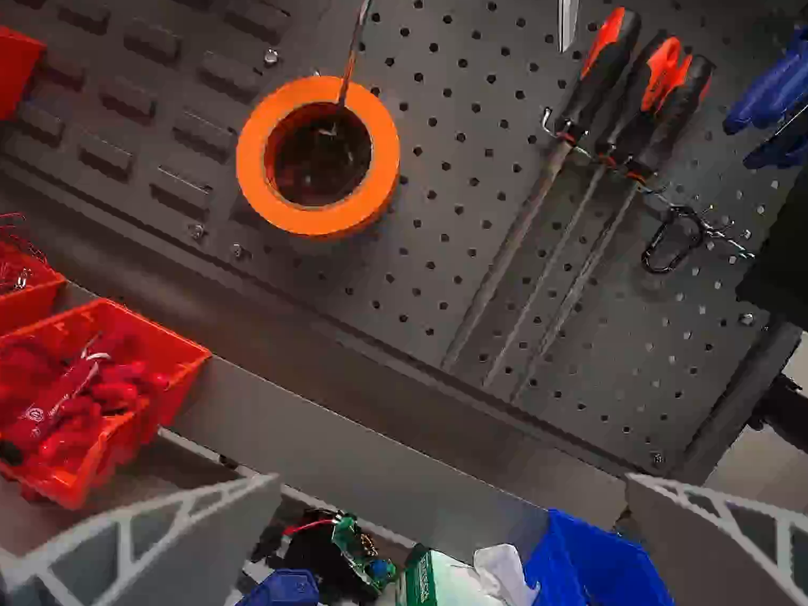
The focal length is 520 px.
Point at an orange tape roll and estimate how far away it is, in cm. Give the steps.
Position in the image: (314, 163)
Edge pixels: (235, 158), (399, 158)
Apparent span = 399 - 235 = 164 px
Real span ≈ 11.7 cm
Distance = focal length * real span / apparent span = 520 * 11.7 / 164 = 37.1 cm
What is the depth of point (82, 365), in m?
0.33
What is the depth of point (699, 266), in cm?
43.2
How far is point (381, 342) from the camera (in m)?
0.45
